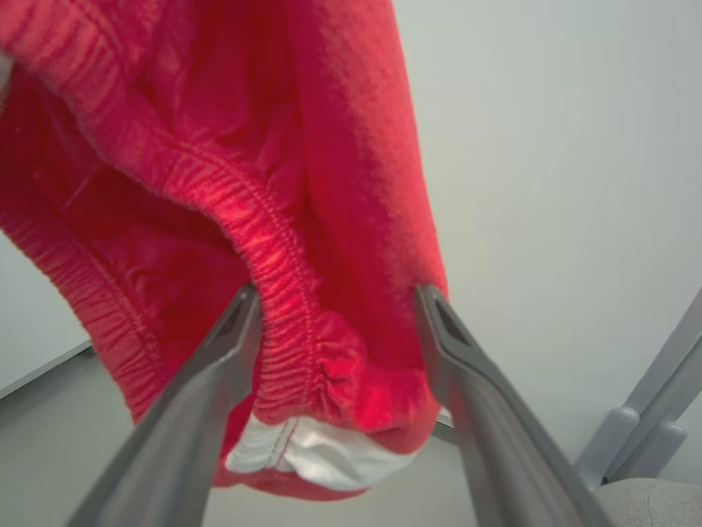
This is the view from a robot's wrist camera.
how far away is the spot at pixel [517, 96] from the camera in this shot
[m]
0.501 m
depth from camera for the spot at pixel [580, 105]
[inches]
19.1 in
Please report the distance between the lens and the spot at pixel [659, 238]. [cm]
50.5 cm
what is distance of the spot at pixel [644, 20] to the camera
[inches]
17.1 in
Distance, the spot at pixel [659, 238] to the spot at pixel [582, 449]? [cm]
36.3 cm
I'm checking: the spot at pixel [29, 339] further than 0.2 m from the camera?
yes
